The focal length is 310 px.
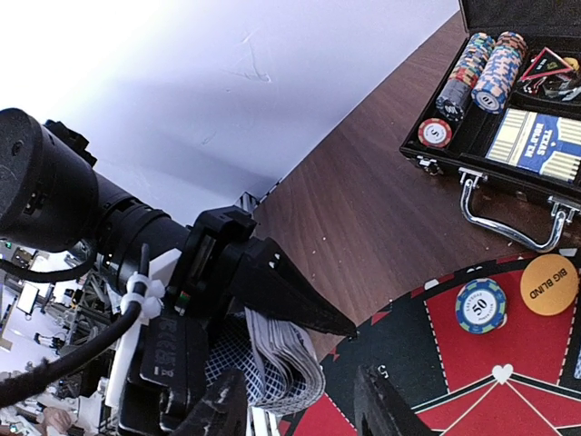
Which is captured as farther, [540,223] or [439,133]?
[439,133]

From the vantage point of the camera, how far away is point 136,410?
64mm

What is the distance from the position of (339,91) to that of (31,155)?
55.1 cm

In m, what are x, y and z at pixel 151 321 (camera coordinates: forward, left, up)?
(0.097, 0.051, -0.037)

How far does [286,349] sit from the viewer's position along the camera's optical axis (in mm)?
125

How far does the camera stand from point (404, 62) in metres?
0.46

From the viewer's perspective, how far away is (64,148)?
11.4 cm

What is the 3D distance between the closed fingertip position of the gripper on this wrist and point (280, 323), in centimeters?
5.2

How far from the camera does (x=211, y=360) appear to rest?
0.15 m

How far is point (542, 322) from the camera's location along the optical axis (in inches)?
6.58

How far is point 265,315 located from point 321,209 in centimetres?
30.5

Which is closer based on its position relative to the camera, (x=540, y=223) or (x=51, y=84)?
(x=540, y=223)

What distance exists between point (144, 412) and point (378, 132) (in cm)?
43.5

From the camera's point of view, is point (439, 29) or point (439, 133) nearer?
point (439, 133)

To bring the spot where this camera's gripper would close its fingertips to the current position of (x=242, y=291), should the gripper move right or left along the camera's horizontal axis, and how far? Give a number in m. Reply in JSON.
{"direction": "left", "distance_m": 0.026}

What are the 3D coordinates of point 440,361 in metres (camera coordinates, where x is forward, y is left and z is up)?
(0.214, -0.120, -0.120)

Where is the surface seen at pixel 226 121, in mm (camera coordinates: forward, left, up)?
(555, 129, 178)

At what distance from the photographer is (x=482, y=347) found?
0.19 m

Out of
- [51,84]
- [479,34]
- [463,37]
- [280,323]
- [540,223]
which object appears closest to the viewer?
[280,323]

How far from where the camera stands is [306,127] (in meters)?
0.59

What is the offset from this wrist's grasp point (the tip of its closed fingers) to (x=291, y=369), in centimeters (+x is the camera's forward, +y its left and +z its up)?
(3.4, 0.3, -1.4)

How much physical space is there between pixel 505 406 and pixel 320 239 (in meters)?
0.30

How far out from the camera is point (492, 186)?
0.25 m

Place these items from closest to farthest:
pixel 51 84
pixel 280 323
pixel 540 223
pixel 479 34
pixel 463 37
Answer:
pixel 280 323 < pixel 540 223 < pixel 479 34 < pixel 463 37 < pixel 51 84

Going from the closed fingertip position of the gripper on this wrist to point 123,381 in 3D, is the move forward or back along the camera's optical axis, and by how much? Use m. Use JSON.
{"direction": "back", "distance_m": 0.020}

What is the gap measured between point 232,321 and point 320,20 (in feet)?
1.68

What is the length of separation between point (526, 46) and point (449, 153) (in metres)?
0.18
